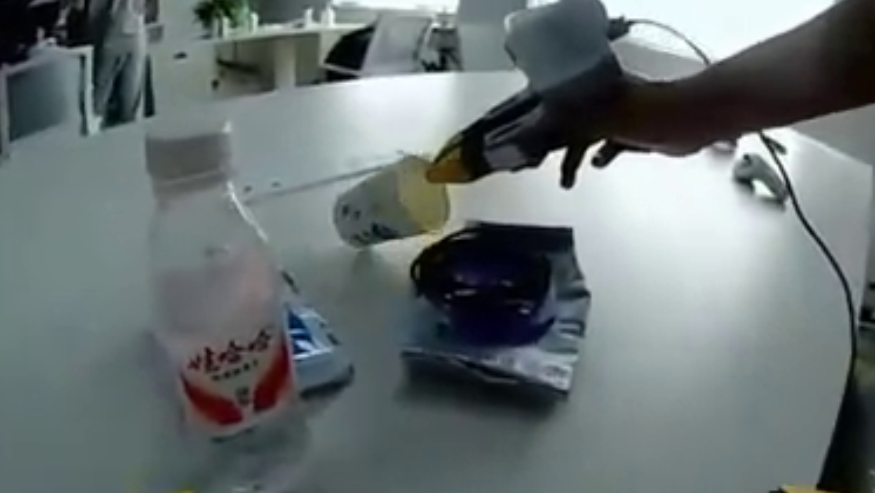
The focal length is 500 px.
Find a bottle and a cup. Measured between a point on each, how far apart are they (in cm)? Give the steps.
Bottle: pixel (216, 275), depth ≈ 15.4 cm
Cup: pixel (392, 205), depth ≈ 38.2 cm
Difference across the image ≈ 6.7 cm
Depth difference = 38.2 - 15.4 = 22.8 cm
Straight-line distance = √(difference across the image² + depth difference²) = √(6.7² + 22.8²) = 23.8 cm
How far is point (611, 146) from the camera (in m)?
0.386
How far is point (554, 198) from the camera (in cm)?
57.7
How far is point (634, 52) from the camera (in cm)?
235.6
